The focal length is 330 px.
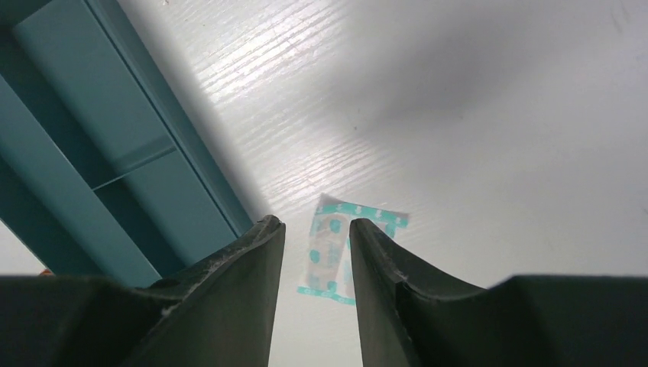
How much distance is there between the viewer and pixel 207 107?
8.10 inches

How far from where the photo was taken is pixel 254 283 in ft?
0.301

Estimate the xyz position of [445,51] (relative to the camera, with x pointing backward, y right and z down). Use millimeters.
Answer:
(-180, 68, -71)

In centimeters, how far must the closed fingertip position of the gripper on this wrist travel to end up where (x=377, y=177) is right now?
7.9

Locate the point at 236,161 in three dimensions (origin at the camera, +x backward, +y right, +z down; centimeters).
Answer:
(-22.0, -5.7, -1.4)

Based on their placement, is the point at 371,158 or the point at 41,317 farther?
the point at 371,158

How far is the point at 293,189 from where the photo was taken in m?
0.225

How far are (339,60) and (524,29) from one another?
0.098 meters

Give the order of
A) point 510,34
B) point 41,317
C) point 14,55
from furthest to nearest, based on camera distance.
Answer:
point 14,55 > point 510,34 > point 41,317

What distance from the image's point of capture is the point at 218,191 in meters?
0.205

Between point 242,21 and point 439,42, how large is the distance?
109 mm

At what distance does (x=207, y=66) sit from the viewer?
195mm

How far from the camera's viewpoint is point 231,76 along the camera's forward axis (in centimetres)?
19.6

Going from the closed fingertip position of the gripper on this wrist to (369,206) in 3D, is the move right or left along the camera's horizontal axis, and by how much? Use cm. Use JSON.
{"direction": "right", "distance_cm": 3.5}

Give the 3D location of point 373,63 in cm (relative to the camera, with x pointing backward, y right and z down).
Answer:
(-18.5, 2.9, -6.7)

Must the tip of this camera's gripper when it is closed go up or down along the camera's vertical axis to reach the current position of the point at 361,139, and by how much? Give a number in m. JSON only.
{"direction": "up", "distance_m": 0.045}

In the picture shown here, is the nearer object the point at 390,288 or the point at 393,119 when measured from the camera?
the point at 390,288

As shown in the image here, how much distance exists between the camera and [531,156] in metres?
0.200

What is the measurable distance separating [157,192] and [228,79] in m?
0.100

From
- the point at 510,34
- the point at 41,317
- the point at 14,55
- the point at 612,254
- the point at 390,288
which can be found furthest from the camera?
the point at 612,254

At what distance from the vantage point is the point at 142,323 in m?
0.041

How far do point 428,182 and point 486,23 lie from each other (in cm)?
9.5

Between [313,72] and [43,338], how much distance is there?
0.180 metres

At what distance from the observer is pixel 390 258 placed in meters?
0.092

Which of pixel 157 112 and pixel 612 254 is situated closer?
pixel 157 112

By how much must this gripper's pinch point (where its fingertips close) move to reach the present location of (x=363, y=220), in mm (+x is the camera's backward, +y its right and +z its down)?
(16, 19, -3)

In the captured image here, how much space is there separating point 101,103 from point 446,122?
0.715ft
